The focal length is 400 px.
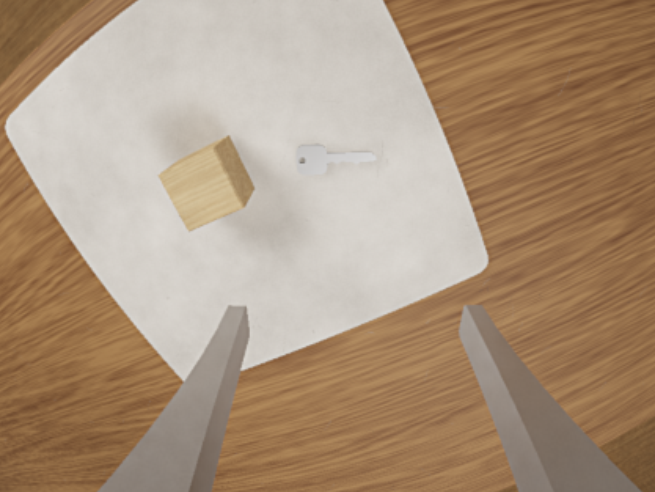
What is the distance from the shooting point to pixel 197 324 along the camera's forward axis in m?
0.29

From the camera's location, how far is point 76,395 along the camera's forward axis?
0.34m

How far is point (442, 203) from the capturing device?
251 millimetres

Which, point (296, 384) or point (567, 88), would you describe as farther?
point (296, 384)

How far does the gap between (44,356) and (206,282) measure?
0.21m

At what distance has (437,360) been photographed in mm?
310

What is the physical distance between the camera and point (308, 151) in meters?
0.23

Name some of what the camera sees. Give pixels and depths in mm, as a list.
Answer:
- key (324, 157): 235 mm
- block (208, 184): 207 mm

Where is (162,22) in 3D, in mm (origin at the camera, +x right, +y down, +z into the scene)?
(-97, -132, 200)

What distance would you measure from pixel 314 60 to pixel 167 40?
0.09 m

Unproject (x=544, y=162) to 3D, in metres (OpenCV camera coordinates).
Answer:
(0.145, -0.056, 0.239)

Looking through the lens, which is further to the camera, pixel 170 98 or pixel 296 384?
pixel 296 384

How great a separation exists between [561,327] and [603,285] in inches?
2.04

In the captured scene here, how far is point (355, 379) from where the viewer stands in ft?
1.04

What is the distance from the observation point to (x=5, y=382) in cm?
33.5

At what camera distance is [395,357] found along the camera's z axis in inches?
12.11

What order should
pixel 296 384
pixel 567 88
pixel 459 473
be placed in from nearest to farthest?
pixel 567 88, pixel 296 384, pixel 459 473

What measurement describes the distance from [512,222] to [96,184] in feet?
0.94
